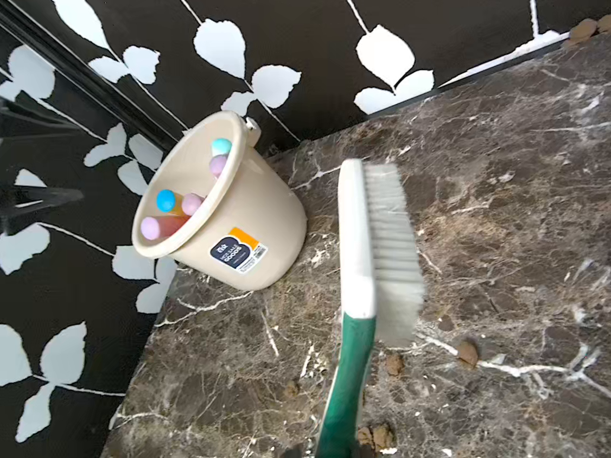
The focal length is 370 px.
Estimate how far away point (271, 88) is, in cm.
65.9
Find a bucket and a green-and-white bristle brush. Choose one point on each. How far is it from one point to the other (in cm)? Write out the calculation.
Bucket: pixel (242, 235), depth ~ 46.9 cm
Green-and-white bristle brush: pixel (383, 289), depth ~ 11.7 cm
Offset across the image ~ 12.6 cm
Depth offset = 46.9 - 11.7 = 35.2 cm
Straight-line distance = sqrt(offset across the image**2 + depth offset**2) = sqrt(12.6**2 + 35.2**2) = 37.4 cm
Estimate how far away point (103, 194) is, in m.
0.74
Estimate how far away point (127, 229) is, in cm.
77.4
